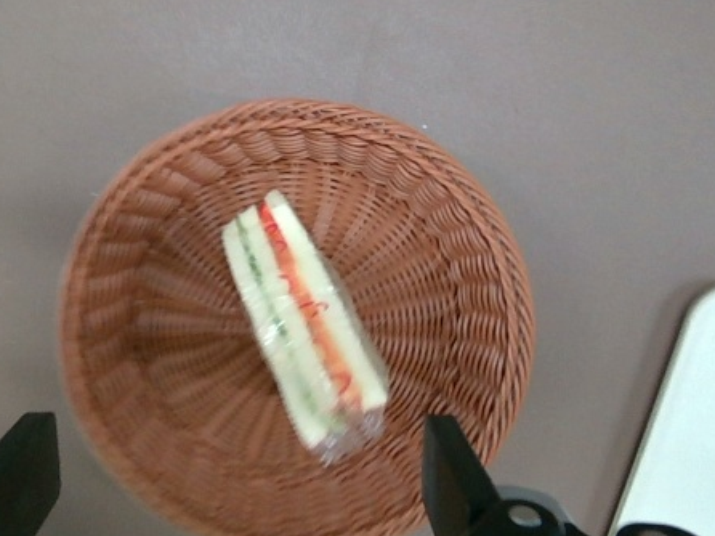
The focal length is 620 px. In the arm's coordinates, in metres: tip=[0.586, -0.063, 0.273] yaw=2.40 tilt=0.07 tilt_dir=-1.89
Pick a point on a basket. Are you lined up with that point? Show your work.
Basket: pixel (448, 243)
Spot straight below the gripper: (277, 281)
Offset right in the picture ≈ 0.108 m
Offset up in the picture ≈ 0.014 m
Picture right, in the arm's axes = (cos(yaw), sin(yaw)) = (cos(2.40), sin(2.40)) = (-0.737, 0.675)
Picture up, in the arm's axes = (-sin(yaw), cos(yaw)) = (-0.675, -0.737)
Move = offset right × picture right + offset up × picture up = 0.108 × (-0.737, 0.675) + 0.014 × (-0.675, -0.737) = (-0.089, 0.063) m
Goal = tip + move = (0.586, -0.063) + (-0.089, 0.063) = (0.497, 0.000) m
Length of the move = √((-0.089)² + 0.063²) = 0.109 m
Lined up (within 0.02 m)? 0.109 ≥ 0.02, so no
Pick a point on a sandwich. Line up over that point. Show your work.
Sandwich: pixel (303, 321)
Spot straight below the gripper: (277, 281)
Offset right in the picture ≈ 0.015 m
Offset up in the picture ≈ -0.018 m
Picture right, in the arm's axes = (cos(yaw), sin(yaw)) = (cos(2.40), sin(2.40)) = (-0.737, 0.675)
Picture up, in the arm's axes = (-sin(yaw), cos(yaw)) = (-0.675, -0.737)
Move = offset right × picture right + offset up × picture up = 0.015 × (-0.737, 0.675) + (-0.018) × (-0.675, -0.737) = (0.001, 0.023) m
Goal = tip + move = (0.586, -0.063) + (0.001, 0.023) = (0.587, -0.040) m
Length of the move = √(0.001² + 0.023²) = 0.023 m
Lined up to begin with (within 0.02 m)? 0.023 ≥ 0.02, so no
